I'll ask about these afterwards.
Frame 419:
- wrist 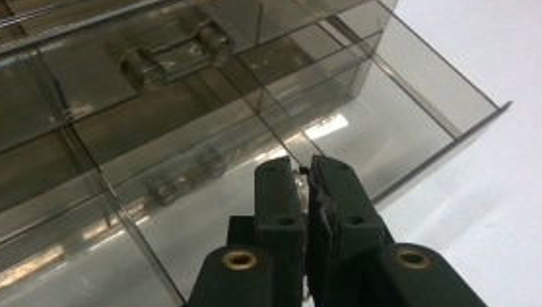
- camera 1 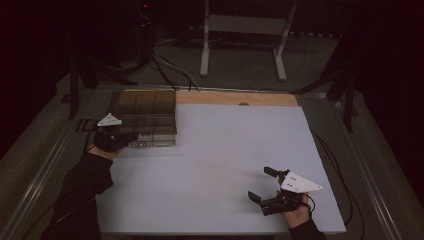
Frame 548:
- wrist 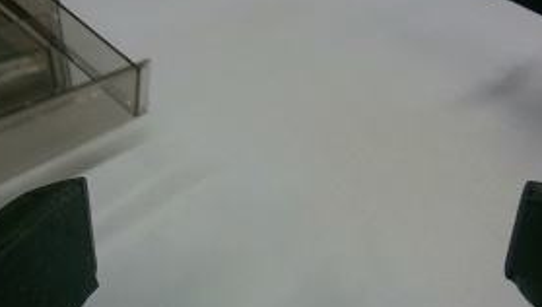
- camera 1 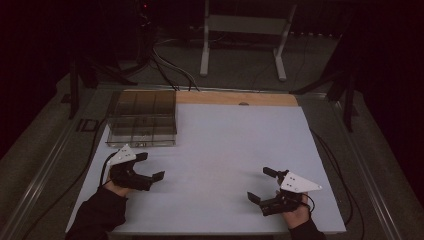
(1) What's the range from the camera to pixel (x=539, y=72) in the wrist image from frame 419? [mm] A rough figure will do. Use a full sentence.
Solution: The camera is separated from pixel (x=539, y=72) in the wrist image from frame 419 by 293 millimetres.
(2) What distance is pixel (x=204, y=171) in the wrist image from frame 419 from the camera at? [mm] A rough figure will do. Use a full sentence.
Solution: The photo places pixel (x=204, y=171) in the wrist image from frame 419 at a depth of 206 millimetres.
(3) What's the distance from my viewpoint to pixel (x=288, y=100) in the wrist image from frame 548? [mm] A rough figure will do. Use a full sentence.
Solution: Pixel (x=288, y=100) in the wrist image from frame 548 sits 294 millimetres from the camera.
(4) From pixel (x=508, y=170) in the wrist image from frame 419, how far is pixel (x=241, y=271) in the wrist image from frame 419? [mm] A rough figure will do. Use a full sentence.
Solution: Pixel (x=241, y=271) in the wrist image from frame 419 lies at a distance from pixel (x=508, y=170) in the wrist image from frame 419 of about 219 millimetres.
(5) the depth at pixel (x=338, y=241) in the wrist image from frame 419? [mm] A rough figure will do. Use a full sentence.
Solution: Pixel (x=338, y=241) in the wrist image from frame 419 sits 79 millimetres from the camera.
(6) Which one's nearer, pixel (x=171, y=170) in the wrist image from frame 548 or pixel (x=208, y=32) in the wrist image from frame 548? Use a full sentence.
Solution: In the comparison between pixel (x=171, y=170) in the wrist image from frame 548 and pixel (x=208, y=32) in the wrist image from frame 548, the closer to the camera is pixel (x=171, y=170) in the wrist image from frame 548.
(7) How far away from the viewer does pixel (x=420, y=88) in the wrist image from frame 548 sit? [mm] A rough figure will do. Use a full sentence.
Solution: Relative to the camera, pixel (x=420, y=88) in the wrist image from frame 548 sits at a depth of 344 millimetres.
